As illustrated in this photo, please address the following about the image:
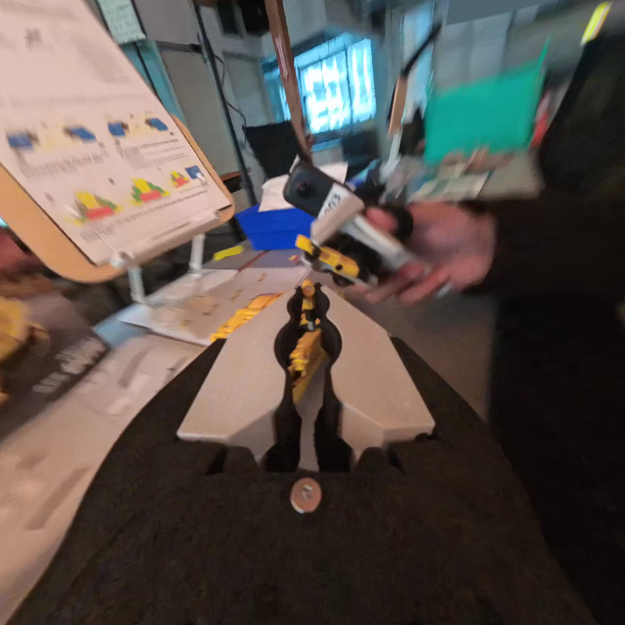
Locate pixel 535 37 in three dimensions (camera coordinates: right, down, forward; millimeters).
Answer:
(3561, -4387, 4185)

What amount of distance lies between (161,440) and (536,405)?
0.234 meters

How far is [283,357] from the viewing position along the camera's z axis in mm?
90

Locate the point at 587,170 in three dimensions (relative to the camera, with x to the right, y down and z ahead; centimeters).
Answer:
(90.2, -46.6, 86.0)

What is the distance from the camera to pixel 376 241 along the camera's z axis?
0.183 metres

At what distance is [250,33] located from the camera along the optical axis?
4563mm

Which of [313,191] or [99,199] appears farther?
[99,199]

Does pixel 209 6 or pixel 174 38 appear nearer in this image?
pixel 174 38

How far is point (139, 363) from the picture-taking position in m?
0.362

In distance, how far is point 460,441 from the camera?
63mm

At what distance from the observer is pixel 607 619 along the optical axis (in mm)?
108

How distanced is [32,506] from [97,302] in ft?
10.395

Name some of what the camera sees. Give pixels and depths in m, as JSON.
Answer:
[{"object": "blue bin", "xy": [274, 226], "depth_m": 0.640}, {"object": "stand", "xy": [94, 162], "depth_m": 0.408}, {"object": "yellow lego sub-assembly", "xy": [306, 352], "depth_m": 0.262}]

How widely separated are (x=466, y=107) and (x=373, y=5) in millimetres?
5876

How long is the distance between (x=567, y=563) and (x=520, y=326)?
183mm

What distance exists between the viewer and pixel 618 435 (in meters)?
0.159

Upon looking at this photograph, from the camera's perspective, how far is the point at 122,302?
5.760 ft

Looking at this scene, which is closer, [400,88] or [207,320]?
[207,320]
